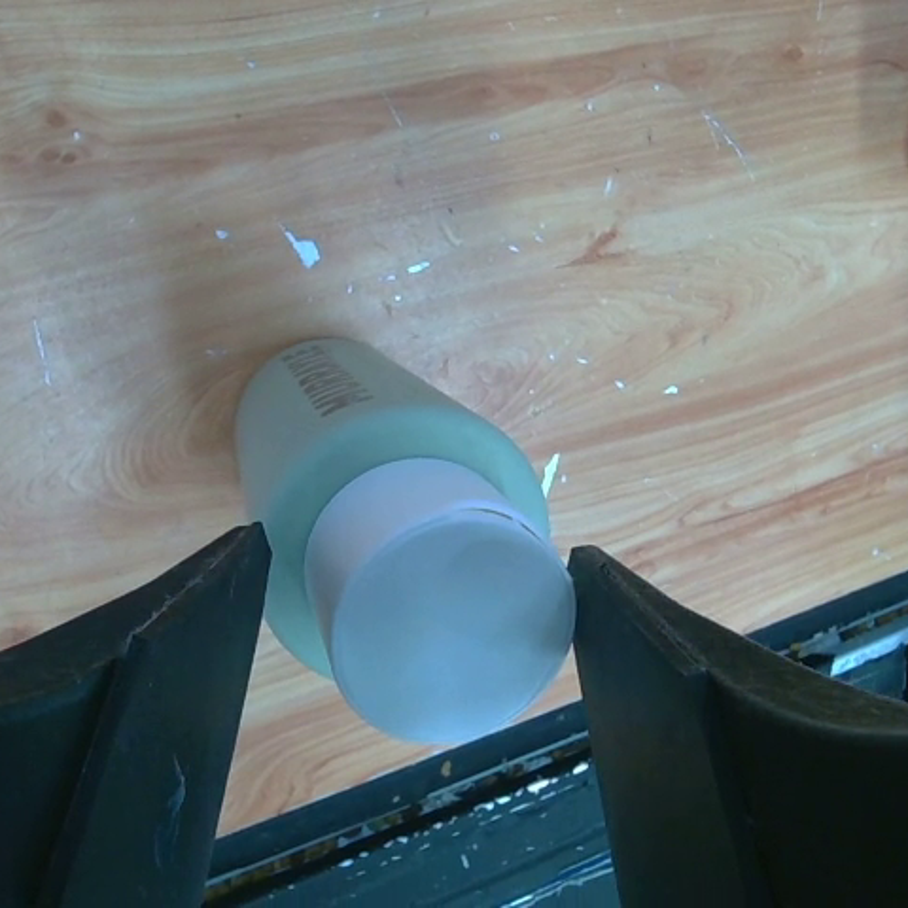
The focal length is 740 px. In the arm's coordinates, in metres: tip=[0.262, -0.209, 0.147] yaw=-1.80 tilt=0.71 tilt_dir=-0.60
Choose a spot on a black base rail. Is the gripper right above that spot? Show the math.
Black base rail: pixel (710, 759)
Going straight down, the gripper lands at: (414, 552)
Error right in the picture ≈ 0.007 m
Error up in the picture ≈ 0.006 m, ignoring height (the point only appears below the landing spot because of the viewpoint)
Picture right, in the arm's axes = (cos(yaw), sin(yaw)) = (cos(-1.80), sin(-1.80)) = (-0.227, -0.974)
Picture up, in the arm's axes = (-sin(yaw), cos(yaw)) = (0.974, -0.227)
Move = error right × picture right + error up × picture up = 0.007 × (-0.227, -0.974) + 0.006 × (0.974, -0.227) = (0.004, -0.008) m
New position = tip + move = (0.262, -0.209) + (0.004, -0.008) = (0.266, -0.217) m
Distance to move = √(0.004² + (-0.008)²) = 0.009 m
Lined up (within 0.02 m)? 0.009 < 0.02, so yes
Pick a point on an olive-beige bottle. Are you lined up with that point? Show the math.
Olive-beige bottle: pixel (371, 475)
Going straight down, the gripper lands at: (414, 552)
Error right in the picture ≈ -0.008 m
Error up in the picture ≈ 0.015 m
Picture right, in the arm's axes = (cos(yaw), sin(yaw)) = (cos(-1.80), sin(-1.80)) = (-0.227, -0.974)
Picture up, in the arm's axes = (-sin(yaw), cos(yaw)) = (0.974, -0.227)
Move = error right × picture right + error up × picture up = -0.008 × (-0.227, -0.974) + 0.015 × (0.974, -0.227) = (0.016, 0.004) m
New position = tip + move = (0.262, -0.209) + (0.016, 0.004) = (0.278, -0.205) m
Distance to move = √(0.016² + 0.004²) = 0.016 m
Lined up (within 0.02 m)? 0.016 < 0.02, so yes
